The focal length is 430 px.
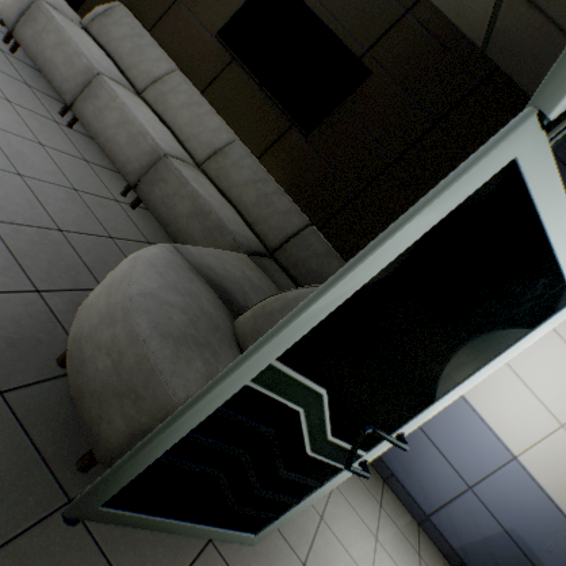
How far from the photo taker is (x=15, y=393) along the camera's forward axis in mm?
1753

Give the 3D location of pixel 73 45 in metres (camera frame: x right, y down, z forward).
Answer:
(-1.98, -2.25, 4.15)

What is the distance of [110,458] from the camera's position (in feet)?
5.34

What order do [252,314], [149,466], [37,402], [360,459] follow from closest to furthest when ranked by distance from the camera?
[149,466] < [37,402] < [360,459] < [252,314]

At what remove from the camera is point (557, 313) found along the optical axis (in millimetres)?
1743

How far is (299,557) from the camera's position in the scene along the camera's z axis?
2415mm

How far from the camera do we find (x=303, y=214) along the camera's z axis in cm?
434

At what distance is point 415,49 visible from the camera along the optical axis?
4121 millimetres

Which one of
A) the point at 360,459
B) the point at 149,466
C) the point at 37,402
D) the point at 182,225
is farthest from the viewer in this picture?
the point at 182,225

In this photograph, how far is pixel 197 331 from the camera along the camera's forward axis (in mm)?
1875

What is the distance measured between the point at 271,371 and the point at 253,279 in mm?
1707

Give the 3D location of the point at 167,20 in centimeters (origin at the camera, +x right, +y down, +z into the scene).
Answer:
(-129, -292, 486)

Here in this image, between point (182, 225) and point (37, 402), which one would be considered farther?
point (182, 225)

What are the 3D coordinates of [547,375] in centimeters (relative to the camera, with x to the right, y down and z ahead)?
(236, 83, 382)

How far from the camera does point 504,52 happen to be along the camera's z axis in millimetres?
3646

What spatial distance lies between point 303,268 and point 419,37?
2457mm

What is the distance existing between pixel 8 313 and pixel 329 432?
155 centimetres

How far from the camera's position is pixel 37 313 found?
7.07 ft

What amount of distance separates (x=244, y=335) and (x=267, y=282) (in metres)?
1.24

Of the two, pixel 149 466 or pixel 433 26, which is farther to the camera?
pixel 433 26

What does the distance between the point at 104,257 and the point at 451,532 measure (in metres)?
3.93

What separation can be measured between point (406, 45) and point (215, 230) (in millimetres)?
2573

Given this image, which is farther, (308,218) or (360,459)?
(308,218)
